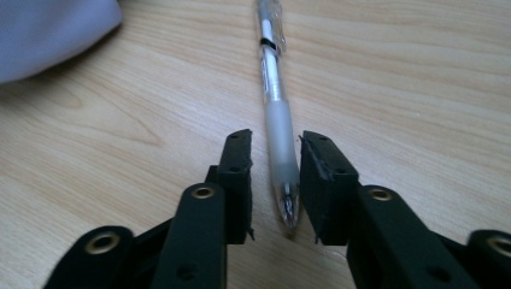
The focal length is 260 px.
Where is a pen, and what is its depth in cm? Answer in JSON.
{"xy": [285, 172], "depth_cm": 10.6}
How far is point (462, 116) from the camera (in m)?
0.129
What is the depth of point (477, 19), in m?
0.162
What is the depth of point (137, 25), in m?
0.160
